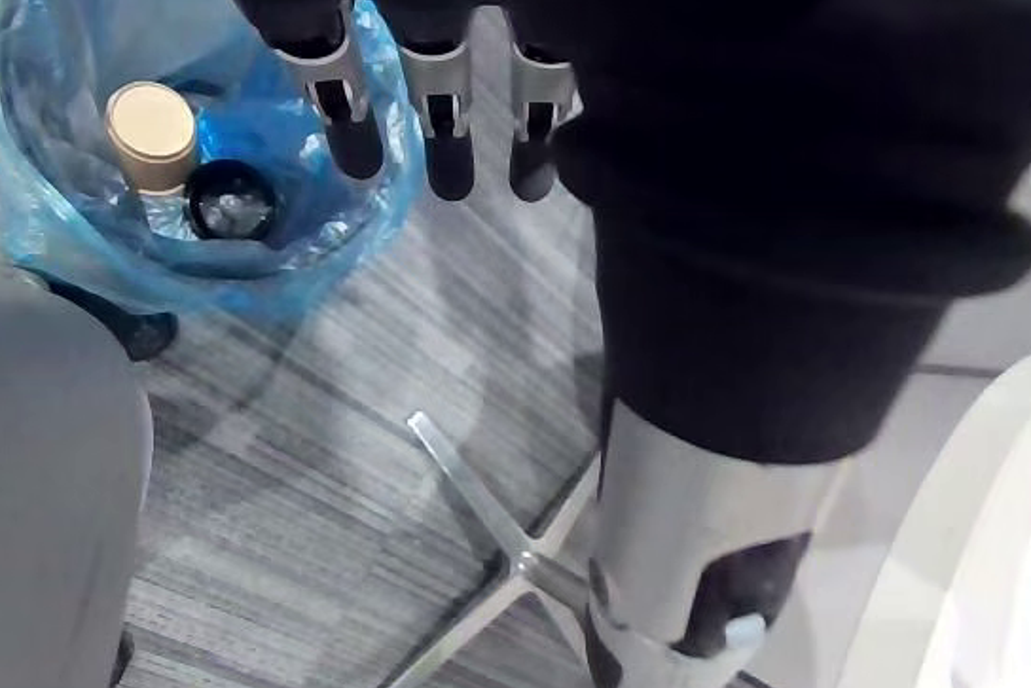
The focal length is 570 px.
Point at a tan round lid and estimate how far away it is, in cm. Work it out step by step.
Pixel: (150, 120)
Edges: (151, 82), (151, 192)
Size in pixels = 192 − 82 = 110 px
Actual size ≈ 6.7 cm
Distance = focal length × actual size / size in pixels = 570 × 6.7 / 110 = 34.7 cm
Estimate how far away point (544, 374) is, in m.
0.742
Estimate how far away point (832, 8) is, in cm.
4.7
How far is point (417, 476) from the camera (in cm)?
65.1
